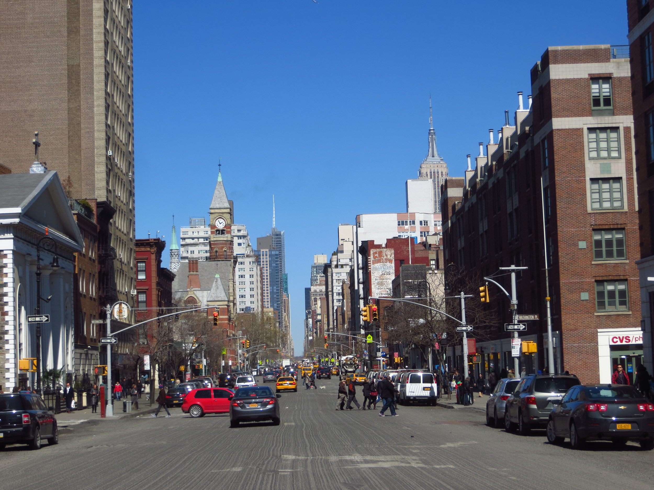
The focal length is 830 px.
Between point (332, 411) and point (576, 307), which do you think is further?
point (576, 307)

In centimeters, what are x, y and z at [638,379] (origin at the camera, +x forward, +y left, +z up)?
(3181, -1197, -516)

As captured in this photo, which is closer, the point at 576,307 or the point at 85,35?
the point at 576,307

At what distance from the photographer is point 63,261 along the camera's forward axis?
185ft

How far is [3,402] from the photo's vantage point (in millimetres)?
23703

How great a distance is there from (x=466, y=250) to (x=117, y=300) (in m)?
33.0

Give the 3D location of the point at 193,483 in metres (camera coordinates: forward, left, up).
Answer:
(14.43, 2.32, -4.15)

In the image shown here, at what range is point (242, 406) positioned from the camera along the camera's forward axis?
100ft

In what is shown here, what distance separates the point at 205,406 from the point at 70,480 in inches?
1091

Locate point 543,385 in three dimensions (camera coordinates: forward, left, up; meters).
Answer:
(23.70, -6.20, -4.03)

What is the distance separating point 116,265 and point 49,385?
27.9 meters

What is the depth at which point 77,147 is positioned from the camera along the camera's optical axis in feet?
239

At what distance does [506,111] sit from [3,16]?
44583 mm

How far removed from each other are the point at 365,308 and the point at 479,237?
2496 cm

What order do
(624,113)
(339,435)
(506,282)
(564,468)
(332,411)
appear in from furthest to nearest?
(506,282) > (624,113) > (332,411) > (339,435) > (564,468)

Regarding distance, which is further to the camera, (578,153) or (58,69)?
(58,69)

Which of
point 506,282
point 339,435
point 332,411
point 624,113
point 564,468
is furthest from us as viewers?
point 506,282

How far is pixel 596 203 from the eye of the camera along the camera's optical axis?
50.0 metres

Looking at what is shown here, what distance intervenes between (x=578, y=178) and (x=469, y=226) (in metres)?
28.6

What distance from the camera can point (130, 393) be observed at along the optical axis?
66062mm

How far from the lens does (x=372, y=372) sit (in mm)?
68250

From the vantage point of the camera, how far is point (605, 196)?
5000 centimetres

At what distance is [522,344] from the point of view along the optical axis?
38906mm
